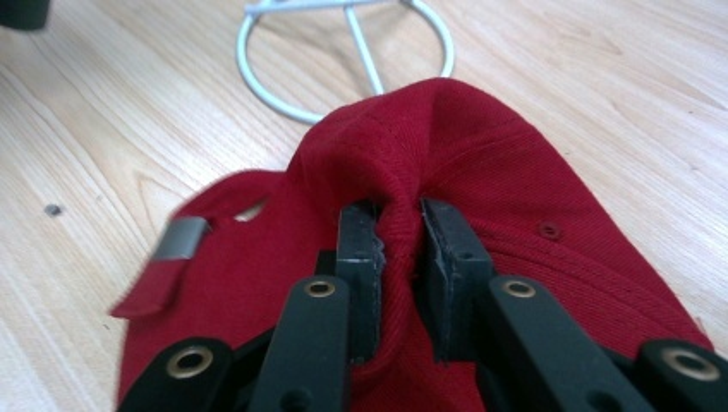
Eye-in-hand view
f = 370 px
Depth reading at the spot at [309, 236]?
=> roughly 161 millimeters
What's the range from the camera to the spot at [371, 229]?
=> roughly 92 millimeters
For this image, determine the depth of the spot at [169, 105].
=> roughly 206 millimeters
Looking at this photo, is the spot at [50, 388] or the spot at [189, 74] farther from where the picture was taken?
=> the spot at [189, 74]
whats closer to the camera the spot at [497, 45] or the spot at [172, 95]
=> the spot at [172, 95]
